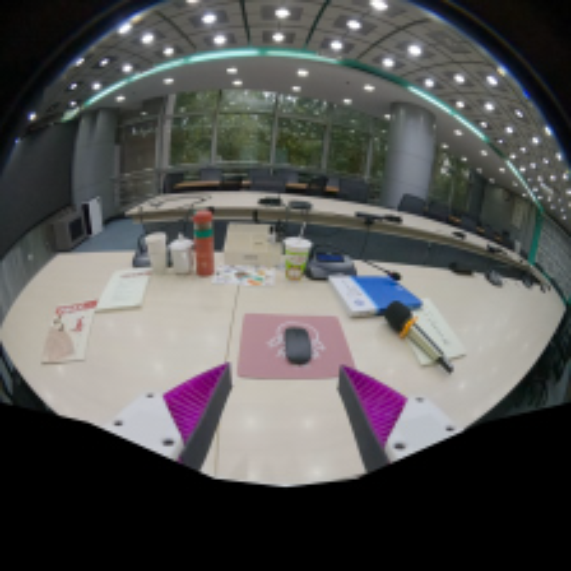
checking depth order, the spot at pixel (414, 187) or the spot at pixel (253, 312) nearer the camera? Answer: the spot at pixel (253, 312)
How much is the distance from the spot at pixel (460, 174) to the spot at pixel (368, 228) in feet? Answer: about 23.4 feet
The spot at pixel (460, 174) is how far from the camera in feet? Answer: about 17.0 feet
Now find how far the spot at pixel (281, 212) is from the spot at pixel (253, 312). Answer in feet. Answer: about 4.4 feet
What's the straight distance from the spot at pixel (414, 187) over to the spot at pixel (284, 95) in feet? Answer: about 11.8 feet
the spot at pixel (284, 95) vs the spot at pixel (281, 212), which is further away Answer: the spot at pixel (284, 95)
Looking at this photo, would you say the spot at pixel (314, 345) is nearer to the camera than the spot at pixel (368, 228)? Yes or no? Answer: yes
